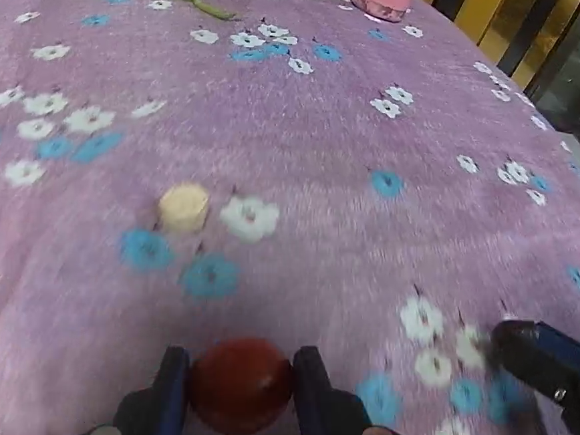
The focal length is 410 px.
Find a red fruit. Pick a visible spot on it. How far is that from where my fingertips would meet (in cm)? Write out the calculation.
Where the fingertips would meet: at (238, 358), depth ≈ 13.1 cm
Red fruit: at (239, 387), depth ≈ 10.2 cm
Forward = object depth − fingertip depth = 10.2 − 13.1 = -2.9 cm
Right of the fingertips ≈ 0.0 cm
Down from the fingertips ≈ 0.0 cm
Distance = √(forward² + right² + down²) = √((-2.9)² + 0.0² + 0.0²) = 2.9 cm
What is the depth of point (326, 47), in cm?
30.9
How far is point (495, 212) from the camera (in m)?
0.24
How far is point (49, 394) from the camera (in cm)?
12.8
